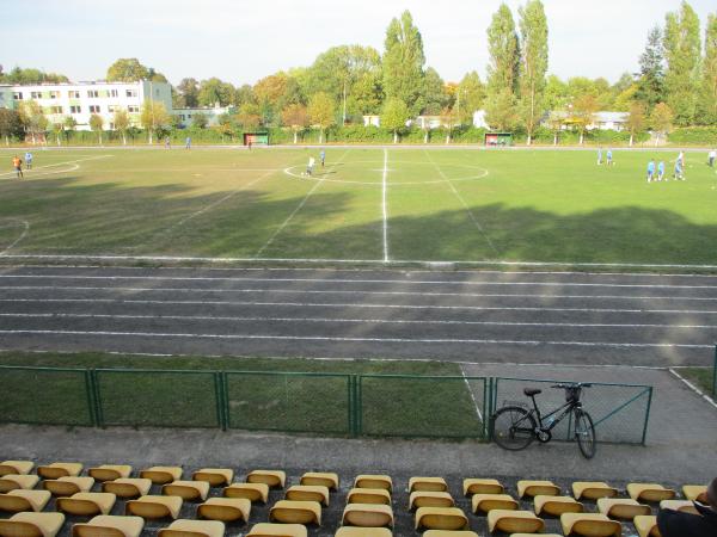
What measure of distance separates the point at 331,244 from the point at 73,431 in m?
15.6

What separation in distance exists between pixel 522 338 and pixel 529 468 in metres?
6.55

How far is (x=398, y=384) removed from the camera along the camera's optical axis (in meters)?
12.4

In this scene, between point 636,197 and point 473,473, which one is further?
point 636,197

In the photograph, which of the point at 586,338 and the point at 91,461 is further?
the point at 586,338

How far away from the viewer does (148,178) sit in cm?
4841

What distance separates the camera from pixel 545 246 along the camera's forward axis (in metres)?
24.6

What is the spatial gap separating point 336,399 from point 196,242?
15.6 metres

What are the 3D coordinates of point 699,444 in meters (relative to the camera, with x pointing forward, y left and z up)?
(10.15, -5.87, -3.03)

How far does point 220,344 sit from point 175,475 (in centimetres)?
703

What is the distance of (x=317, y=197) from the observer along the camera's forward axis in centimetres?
3697

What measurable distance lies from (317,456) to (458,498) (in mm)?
2525

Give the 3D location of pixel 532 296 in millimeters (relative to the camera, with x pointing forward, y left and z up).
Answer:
(18672, -5501, -889)

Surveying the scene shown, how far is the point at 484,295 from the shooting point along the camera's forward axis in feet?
61.8

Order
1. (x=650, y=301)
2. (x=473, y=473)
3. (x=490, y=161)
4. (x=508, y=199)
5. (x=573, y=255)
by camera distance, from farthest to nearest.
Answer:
(x=490, y=161)
(x=508, y=199)
(x=573, y=255)
(x=650, y=301)
(x=473, y=473)

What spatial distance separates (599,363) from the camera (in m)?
14.2

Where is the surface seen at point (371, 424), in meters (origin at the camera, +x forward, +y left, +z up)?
(10.87, -0.23, -2.87)

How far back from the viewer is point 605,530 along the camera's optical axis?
21.1 ft

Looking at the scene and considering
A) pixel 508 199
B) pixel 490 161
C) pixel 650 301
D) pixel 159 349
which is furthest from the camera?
pixel 490 161

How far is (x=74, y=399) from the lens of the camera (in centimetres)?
1152

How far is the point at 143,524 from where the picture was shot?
273 inches

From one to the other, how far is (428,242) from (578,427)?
52.1ft

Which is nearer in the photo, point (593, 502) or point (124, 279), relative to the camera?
point (593, 502)
